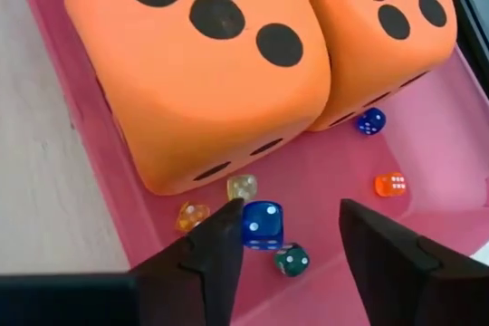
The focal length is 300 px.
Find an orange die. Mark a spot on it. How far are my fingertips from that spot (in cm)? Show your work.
Where the fingertips would meet: at (296, 212), depth ~ 10.9 cm
Orange die: at (389, 182), depth ~ 19.4 cm
Forward = object depth - fingertip depth = 19.4 - 10.9 = 8.5 cm
Right of the fingertips ~ 7.0 cm
Down from the fingertips ~ -0.5 cm
Total distance = sqrt(forward**2 + right**2 + down**2) = sqrt(8.5**2 + 7.0**2 + (-0.5)**2) = 11.0 cm
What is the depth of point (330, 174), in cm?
18.7
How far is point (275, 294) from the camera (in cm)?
15.4
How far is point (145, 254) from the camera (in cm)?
13.8
